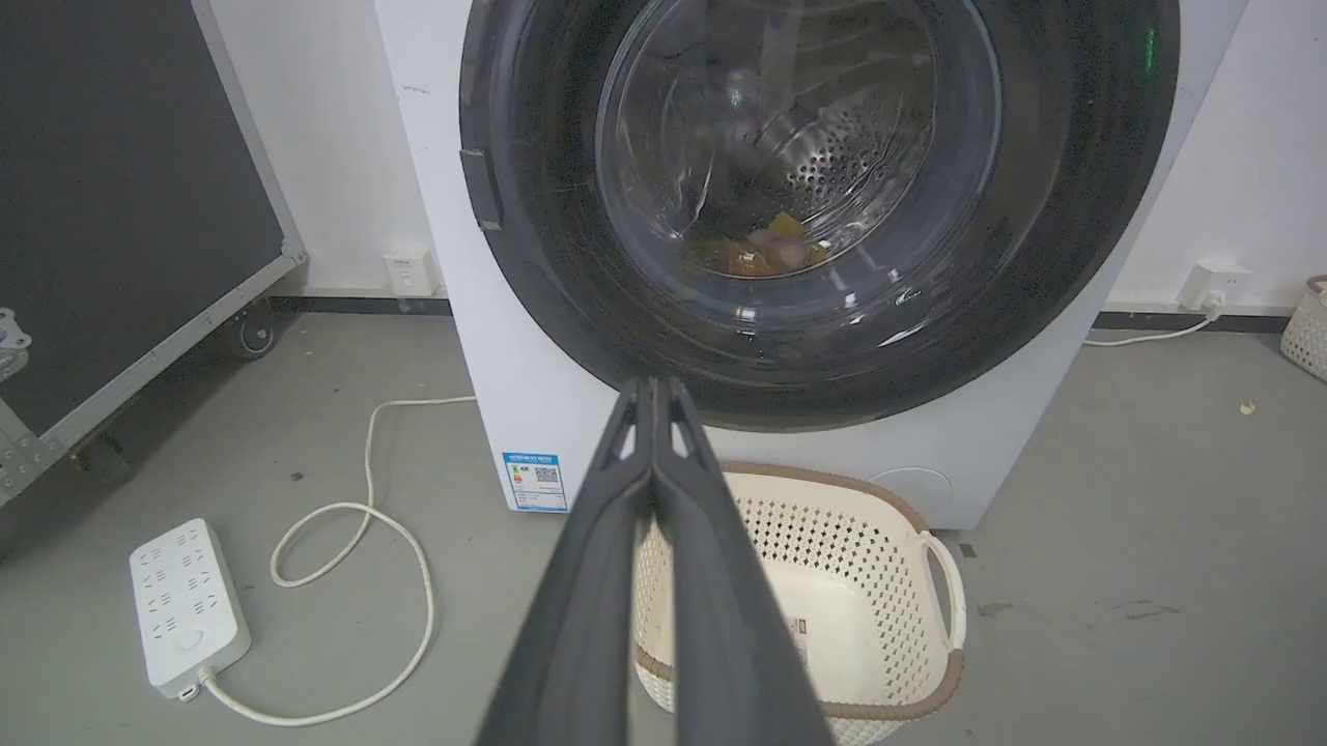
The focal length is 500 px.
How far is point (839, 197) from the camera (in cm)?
43.9
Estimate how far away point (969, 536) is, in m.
0.678
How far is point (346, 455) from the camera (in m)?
0.800
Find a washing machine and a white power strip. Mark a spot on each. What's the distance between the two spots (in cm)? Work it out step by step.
Washing machine: pixel (790, 200), depth ≈ 44.5 cm
White power strip: pixel (191, 623), depth ≈ 55.4 cm
Offset in the image plane ≈ 80.2 cm
Depth offset = 55.4 - 44.5 = 10.9 cm
Distance = sqrt(offset in the image plane^2 + depth offset^2) = sqrt(80.2^2 + 10.9^2) = 80.9 cm
